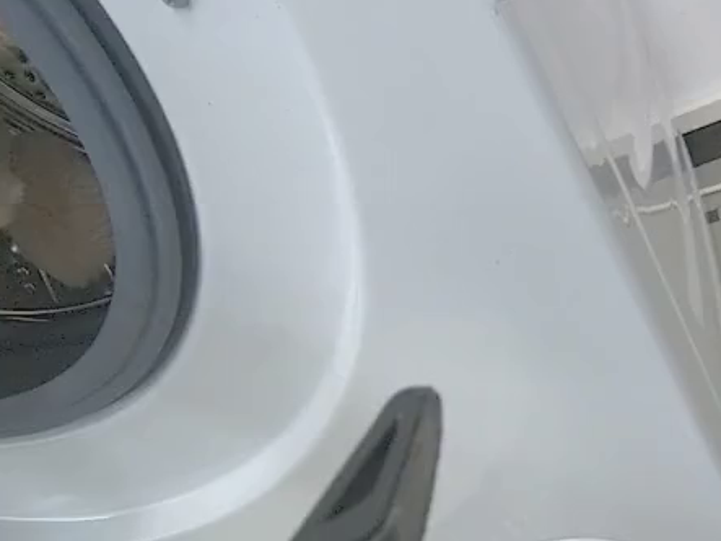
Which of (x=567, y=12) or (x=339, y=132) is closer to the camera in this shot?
(x=339, y=132)

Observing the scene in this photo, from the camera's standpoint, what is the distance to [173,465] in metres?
0.461

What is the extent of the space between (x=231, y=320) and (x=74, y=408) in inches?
4.53

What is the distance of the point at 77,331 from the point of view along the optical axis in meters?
0.504

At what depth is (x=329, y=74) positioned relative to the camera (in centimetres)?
27.5

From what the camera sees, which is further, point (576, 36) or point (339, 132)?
point (576, 36)

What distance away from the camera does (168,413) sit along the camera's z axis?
434 mm

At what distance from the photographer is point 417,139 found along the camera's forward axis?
28.1 centimetres

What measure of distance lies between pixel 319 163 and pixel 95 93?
79mm

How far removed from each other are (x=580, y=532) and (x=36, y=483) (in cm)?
30.6

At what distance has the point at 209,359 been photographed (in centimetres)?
40.4

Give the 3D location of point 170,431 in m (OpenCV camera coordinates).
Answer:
(-0.096, 0.084, 0.442)

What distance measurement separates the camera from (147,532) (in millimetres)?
481

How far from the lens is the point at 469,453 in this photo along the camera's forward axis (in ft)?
1.256

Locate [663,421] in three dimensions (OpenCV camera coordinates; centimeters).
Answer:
(13.6, 6.8, 34.5)

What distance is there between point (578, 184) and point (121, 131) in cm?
16.8

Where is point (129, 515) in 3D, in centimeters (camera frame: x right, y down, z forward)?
(-13.0, 14.1, 49.0)

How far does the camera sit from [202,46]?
0.303 m

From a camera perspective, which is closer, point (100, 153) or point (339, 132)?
point (339, 132)

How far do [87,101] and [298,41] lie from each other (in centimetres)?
9.2

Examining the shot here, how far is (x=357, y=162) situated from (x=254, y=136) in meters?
0.047
